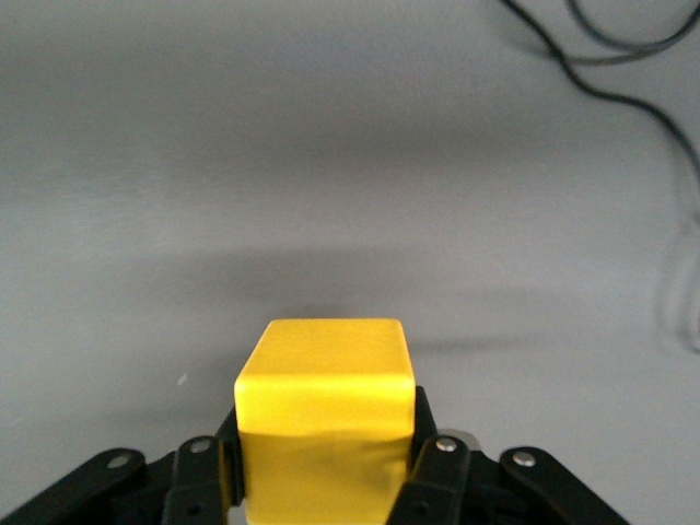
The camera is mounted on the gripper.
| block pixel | 325,394 |
